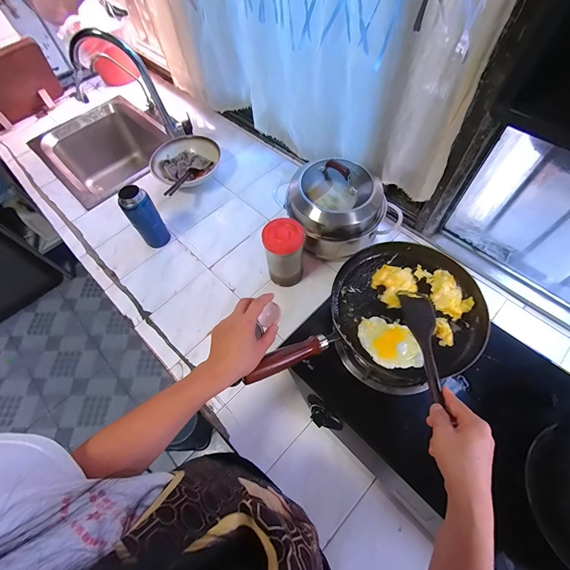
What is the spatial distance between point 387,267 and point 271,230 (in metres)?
0.26

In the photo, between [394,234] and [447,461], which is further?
[394,234]

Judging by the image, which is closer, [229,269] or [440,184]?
[440,184]

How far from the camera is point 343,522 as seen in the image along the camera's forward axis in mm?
520

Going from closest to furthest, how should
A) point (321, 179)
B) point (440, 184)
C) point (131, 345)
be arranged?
1. point (440, 184)
2. point (321, 179)
3. point (131, 345)

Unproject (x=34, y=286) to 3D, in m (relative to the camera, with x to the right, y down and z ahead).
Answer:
(-1.272, 0.007, 1.524)

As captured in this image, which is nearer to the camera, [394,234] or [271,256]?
[271,256]

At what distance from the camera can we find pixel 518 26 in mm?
421

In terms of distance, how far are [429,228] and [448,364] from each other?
1.193 feet

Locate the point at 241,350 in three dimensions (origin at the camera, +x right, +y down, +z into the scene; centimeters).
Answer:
(-6.2, 9.2, 42.5)

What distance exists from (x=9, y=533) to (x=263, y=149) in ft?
3.32

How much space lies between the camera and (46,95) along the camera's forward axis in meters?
1.09

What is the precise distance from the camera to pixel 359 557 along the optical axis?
19.54 inches

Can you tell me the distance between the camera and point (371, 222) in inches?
28.05

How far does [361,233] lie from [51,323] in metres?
1.54

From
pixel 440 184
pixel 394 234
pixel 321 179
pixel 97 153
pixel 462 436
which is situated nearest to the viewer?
pixel 462 436

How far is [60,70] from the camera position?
1.23m

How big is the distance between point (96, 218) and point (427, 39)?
914 mm

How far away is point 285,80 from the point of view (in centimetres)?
76.4

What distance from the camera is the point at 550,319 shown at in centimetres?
66.6

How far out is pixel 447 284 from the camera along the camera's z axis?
58.7cm

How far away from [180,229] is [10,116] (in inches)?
32.74

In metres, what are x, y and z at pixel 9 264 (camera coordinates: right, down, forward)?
(-1.265, -0.092, 1.379)
